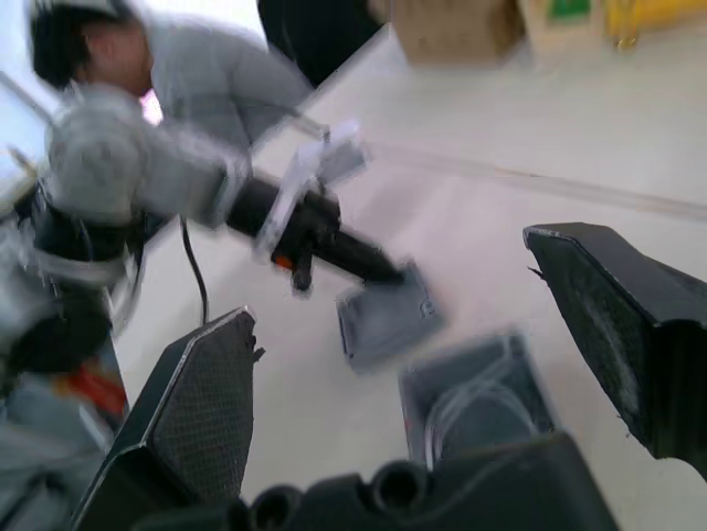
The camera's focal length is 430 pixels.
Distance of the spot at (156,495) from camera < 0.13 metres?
Yep.
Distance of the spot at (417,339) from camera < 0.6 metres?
Yep.
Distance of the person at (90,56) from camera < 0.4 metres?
Nope.
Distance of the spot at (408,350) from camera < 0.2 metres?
Nope.
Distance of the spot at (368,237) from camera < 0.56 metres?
Yep.
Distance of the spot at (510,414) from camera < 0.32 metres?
Yep.
